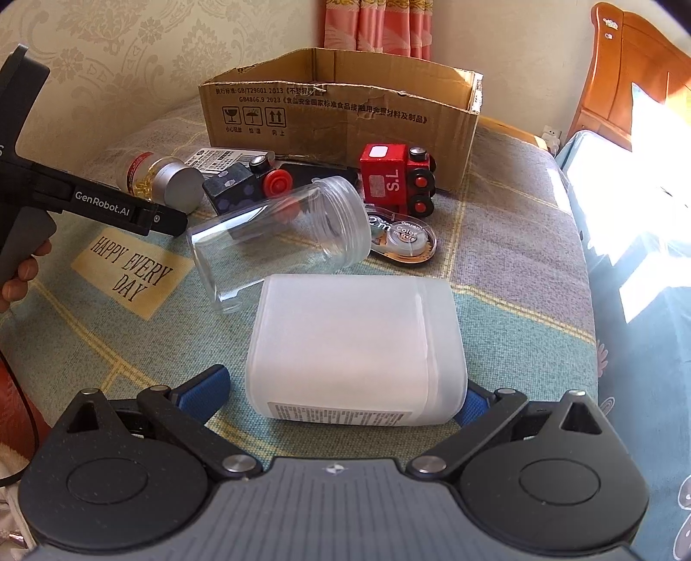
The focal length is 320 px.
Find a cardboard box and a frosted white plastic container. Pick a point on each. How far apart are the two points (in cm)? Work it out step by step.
Cardboard box: at (315, 104), depth ≈ 22.5 cm
Frosted white plastic container: at (344, 349), depth ≈ 10.9 cm
Gap across the image ≈ 17.3 cm
Depth gap = 22.5 − 10.9 = 11.6 cm
Straight-line distance = √(gap across the image² + depth gap²) = √(17.3² + 11.6²) = 20.8 cm
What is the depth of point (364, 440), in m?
0.135
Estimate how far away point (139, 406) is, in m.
0.077
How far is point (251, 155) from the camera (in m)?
0.269
